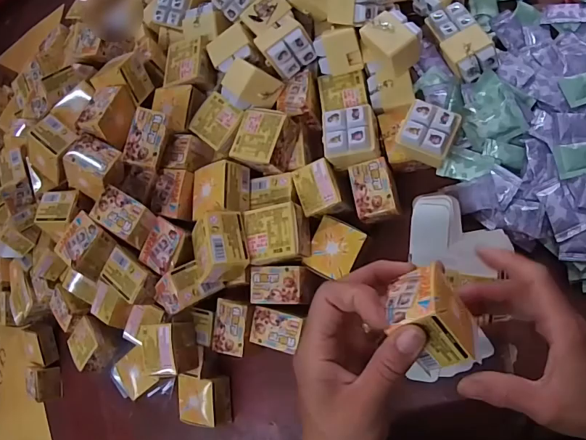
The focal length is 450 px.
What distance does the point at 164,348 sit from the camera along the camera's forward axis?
375 mm

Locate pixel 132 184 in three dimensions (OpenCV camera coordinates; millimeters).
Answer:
(-164, -38, 428)

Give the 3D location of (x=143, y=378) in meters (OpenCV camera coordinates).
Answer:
(-0.170, 0.161, 0.441)

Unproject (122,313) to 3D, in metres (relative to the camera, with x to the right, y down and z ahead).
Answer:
(-0.183, 0.090, 0.436)

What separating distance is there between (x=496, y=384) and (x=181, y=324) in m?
0.29

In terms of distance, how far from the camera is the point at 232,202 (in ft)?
1.33

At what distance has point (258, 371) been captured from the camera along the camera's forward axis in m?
0.43

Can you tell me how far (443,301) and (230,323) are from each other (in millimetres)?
225

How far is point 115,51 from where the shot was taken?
0.45 meters

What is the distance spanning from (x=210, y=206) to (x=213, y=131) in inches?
3.00

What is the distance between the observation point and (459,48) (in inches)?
14.54

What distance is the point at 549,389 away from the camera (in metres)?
0.23

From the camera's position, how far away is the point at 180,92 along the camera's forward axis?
43.8 centimetres

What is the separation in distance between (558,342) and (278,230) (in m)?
0.24

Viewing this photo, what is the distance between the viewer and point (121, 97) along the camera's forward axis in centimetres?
39.8

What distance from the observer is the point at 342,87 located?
422 millimetres
